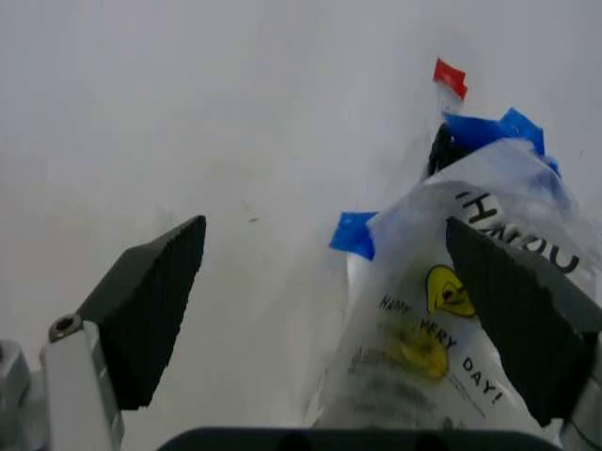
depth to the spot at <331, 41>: 43.9 cm
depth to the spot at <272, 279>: 46.9 cm
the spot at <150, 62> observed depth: 40.5 cm
